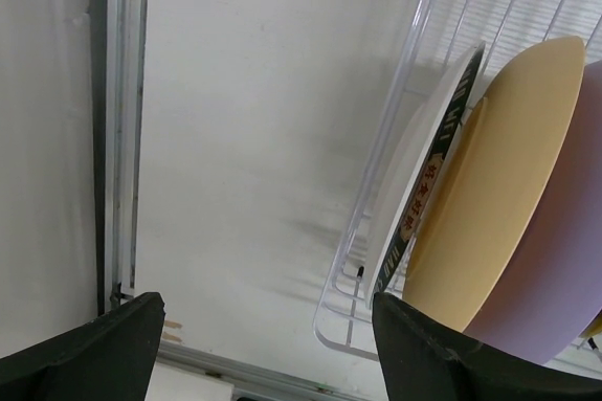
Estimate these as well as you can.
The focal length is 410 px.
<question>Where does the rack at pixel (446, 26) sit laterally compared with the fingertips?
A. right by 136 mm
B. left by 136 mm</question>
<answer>A.</answer>
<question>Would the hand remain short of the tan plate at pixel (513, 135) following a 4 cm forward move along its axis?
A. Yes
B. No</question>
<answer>A.</answer>
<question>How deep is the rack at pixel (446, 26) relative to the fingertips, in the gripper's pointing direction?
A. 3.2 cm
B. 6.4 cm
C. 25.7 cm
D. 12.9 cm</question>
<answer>C.</answer>
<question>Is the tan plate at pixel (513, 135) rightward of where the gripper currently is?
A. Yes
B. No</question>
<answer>A.</answer>
